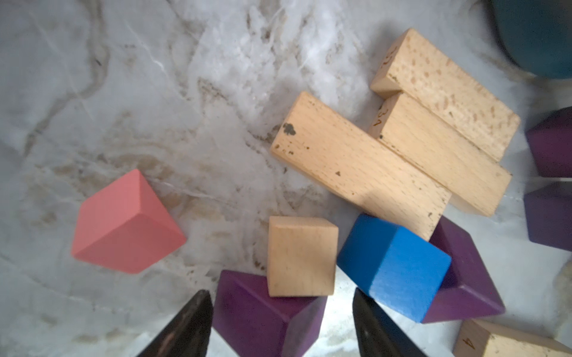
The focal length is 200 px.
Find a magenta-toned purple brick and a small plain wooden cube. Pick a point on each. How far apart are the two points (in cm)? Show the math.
Magenta-toned purple brick: at (467, 298), depth: about 8.6 cm
Small plain wooden cube: at (302, 238), depth: about 8.5 cm
Difference across the image: about 7.5 cm
Depth difference = 8.6 - 8.5 = 0.1 cm
Straight-line distance = sqrt(difference across the image^2 + depth difference^2) = sqrt(7.5^2 + 0.1^2) = 7.5 cm
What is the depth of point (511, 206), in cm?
11.7
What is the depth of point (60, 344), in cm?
8.8
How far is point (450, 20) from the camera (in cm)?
10.5
